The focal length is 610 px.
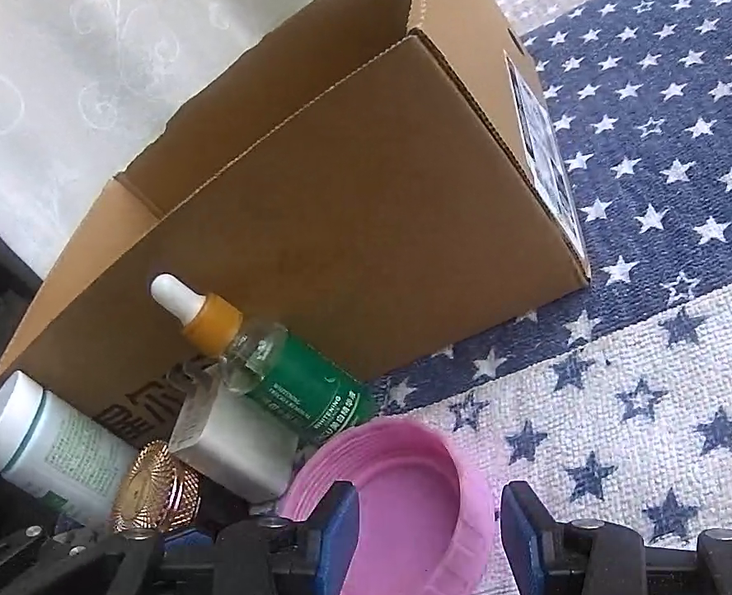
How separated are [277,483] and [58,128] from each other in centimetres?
54.3

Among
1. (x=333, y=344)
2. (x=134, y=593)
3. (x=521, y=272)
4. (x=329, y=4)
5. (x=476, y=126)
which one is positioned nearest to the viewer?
(x=134, y=593)

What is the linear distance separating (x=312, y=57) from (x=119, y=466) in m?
0.26

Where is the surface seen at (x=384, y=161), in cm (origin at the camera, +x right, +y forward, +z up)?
(0.5, 18.0, 4.1)

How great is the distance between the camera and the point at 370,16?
34.2cm

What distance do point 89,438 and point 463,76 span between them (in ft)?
0.78

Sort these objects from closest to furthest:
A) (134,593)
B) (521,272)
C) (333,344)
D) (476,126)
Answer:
(134,593) < (476,126) < (521,272) < (333,344)

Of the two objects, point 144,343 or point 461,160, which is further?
point 144,343

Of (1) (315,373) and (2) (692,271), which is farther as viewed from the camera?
(1) (315,373)

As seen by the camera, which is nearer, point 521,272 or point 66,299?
point 521,272

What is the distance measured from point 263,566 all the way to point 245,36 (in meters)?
1.01

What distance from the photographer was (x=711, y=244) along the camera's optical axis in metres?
0.18

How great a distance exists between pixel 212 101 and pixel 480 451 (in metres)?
0.31

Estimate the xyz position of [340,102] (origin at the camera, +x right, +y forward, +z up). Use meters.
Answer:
(-0.008, 0.168, 0.055)

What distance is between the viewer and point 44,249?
0.54 meters

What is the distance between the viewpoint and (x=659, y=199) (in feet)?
0.70

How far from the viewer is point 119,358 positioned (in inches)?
10.24

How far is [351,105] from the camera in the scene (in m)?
0.17

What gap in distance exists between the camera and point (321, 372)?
22.5 centimetres

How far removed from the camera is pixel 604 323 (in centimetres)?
19.5

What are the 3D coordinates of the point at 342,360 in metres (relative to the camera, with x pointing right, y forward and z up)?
(-0.010, 0.248, -0.025)

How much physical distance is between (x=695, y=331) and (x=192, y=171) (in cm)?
36.9

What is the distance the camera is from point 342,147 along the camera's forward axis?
178mm
